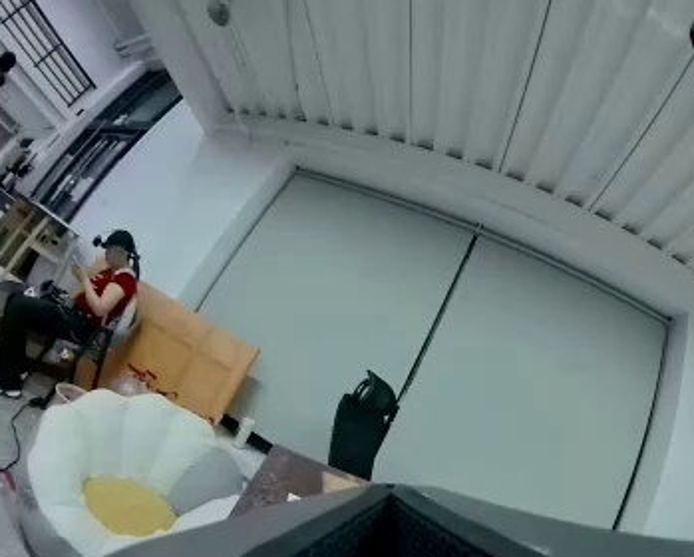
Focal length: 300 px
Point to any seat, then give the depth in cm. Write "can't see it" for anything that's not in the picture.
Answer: column 122, row 484, 82 cm
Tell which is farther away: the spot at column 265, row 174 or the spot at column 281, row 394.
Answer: the spot at column 265, row 174
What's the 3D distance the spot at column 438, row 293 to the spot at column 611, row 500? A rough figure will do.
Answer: 176 cm
